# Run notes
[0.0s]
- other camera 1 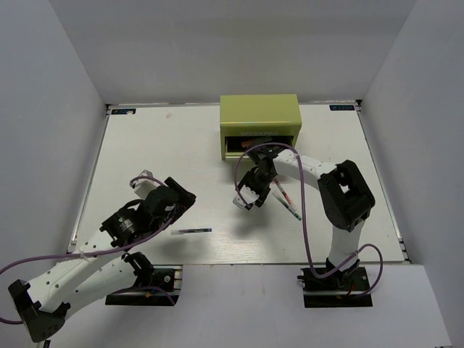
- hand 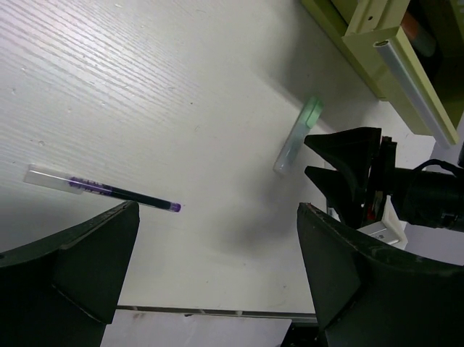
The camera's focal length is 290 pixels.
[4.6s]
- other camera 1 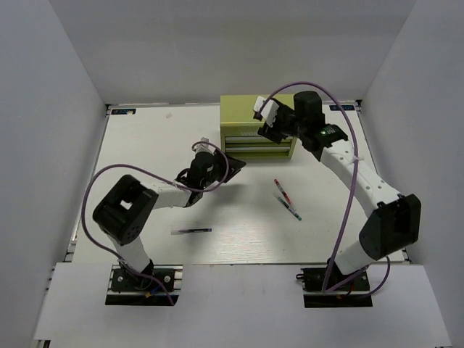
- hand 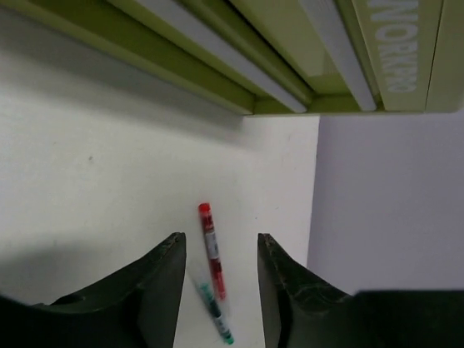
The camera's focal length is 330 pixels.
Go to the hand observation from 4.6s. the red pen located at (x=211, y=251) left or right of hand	left
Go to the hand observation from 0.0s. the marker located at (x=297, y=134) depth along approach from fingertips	20.8 cm
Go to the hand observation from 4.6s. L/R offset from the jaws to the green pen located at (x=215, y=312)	left: 1.2 cm
